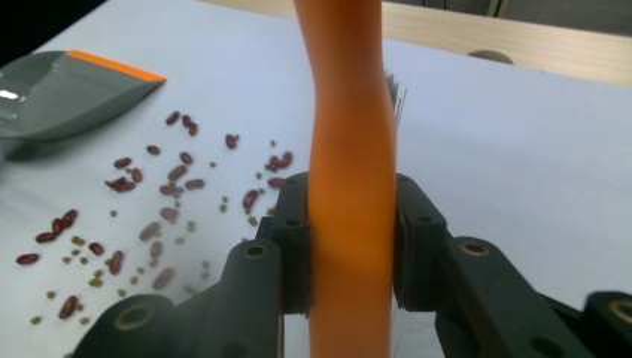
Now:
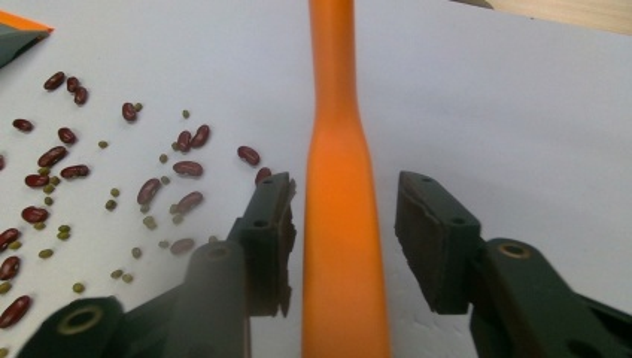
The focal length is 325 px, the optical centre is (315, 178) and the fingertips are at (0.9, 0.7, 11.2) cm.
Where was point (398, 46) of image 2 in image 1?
[434, 95]
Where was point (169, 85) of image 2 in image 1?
[258, 122]
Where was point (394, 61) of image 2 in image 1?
[431, 107]
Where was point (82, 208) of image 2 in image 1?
[202, 209]
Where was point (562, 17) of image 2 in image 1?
[570, 69]
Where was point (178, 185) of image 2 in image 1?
[271, 195]
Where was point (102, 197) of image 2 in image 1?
[215, 202]
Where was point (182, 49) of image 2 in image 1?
[266, 95]
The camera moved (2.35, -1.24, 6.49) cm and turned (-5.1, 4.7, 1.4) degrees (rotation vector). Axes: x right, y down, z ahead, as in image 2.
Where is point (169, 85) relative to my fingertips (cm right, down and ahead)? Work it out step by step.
In image 1: (258, 122)
Lens distortion: small
Corrected for the turn = (258, 122) rotated by (5.1, -4.7, -1.4) degrees = (227, 92)
Disparity in x = 227 - 169 = 58 px
Pixels from centre = 227 - 315 = -88 px
Depth = (focal length * move right - pixels from centre * move ahead) / disparity = (325 * 2.35 - (-88) * 6.49) / 58 = (763.75 - (-571.12)) / 58 = 1334.87 / 58 = 23.0 cm
Right of the camera = (x - centre x) * depth / focal length = (169 - 315) * 23.0 / 325 = -10.3 cm
Down from the camera = (y - centre y) * depth / focal length = (85 - 178) * 23.0 / 325 = -6.6 cm
Offset = (right, down, depth) - fingertips = (-10.3, -6.6, 23.0) - (0.9, 0.7, 11.2) = (-11.2, -7.3, 11.8) cm
Would closing now pinch that exact spot? no
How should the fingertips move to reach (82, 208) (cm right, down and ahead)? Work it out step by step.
In image 1: (202, 209)
Lens distortion: small
Corrected for the turn = (202, 209) rotated by (5.1, -4.7, -1.4) degrees = (172, 184)
Disparity in x = 172 - 82 = 90 px
Pixels from centre = 172 - 315 = -143 px
Depth = (focal length * move right - pixels from centre * move ahead) / disparity = (325 * 2.35 - (-143) * 6.49) / 90 = (763.75 - (-928.07)) / 90 = 1691.82 / 90 = 18.8 cm
Right of the camera = (x - centre x) * depth / focal length = (82 - 315) * 18.8 / 325 = -13.5 cm
Down from the camera = (y - centre y) * depth / focal length = (208 - 178) * 18.8 / 325 = 1.7 cm
Offset = (right, down, depth) - fingertips = (-13.5, 1.7, 18.8) - (0.9, 0.7, 11.2) = (-14.4, 1.0, 7.6) cm
Would closing now pinch that exact spot? no
